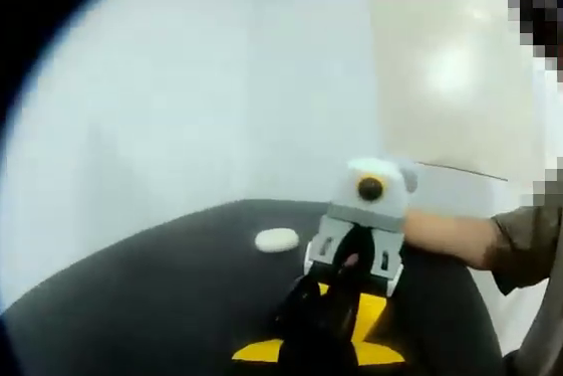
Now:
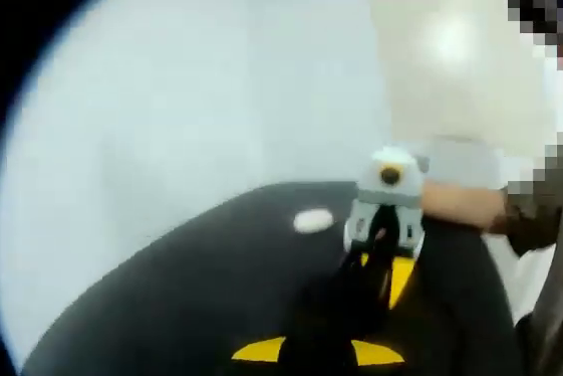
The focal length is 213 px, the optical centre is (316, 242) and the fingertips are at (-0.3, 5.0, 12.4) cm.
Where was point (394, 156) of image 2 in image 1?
[377, 166]
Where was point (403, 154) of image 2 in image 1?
[388, 165]
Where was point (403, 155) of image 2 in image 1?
[388, 166]
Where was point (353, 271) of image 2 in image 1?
[307, 301]
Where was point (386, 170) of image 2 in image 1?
[366, 181]
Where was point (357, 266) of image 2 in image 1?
[314, 296]
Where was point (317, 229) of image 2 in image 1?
[279, 249]
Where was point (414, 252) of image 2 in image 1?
[389, 288]
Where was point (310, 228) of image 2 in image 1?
[272, 247]
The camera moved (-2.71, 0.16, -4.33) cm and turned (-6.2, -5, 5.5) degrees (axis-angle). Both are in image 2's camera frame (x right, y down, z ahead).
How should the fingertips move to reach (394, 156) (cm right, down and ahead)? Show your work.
Match in image 1: (377, 166)
Lens distortion: too large to triangulate
Depth ≈ 20.8 cm
Right of the camera ≈ 8.5 cm
Down from the camera ≈ -9.4 cm
Offset = (right, down, depth) - fingertips = (8.5, -9.4, 20.8) - (-0.3, 5.0, 12.4) = (8.8, -14.4, 8.4) cm
Between the fingers? no
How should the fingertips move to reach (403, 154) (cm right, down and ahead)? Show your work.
Match in image 1: (388, 165)
Lens distortion: too large to triangulate
Depth ≈ 20.8 cm
Right of the camera ≈ 9.7 cm
Down from the camera ≈ -9.8 cm
Offset = (right, down, depth) - fingertips = (9.7, -9.8, 20.8) - (-0.3, 5.0, 12.4) = (10.0, -14.8, 8.4) cm
Between the fingers? no
